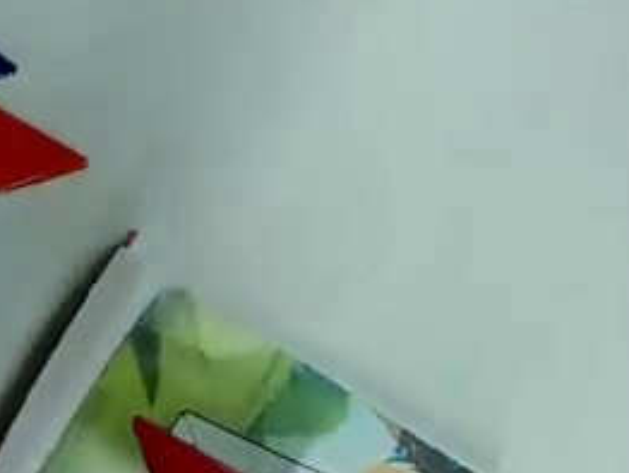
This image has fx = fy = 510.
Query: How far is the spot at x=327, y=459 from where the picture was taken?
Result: 0.145 m
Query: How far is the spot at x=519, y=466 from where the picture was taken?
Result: 0.196 m
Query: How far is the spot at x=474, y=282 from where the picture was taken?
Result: 0.181 m
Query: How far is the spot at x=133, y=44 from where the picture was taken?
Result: 0.142 m
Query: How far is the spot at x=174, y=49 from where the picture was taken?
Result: 0.146 m
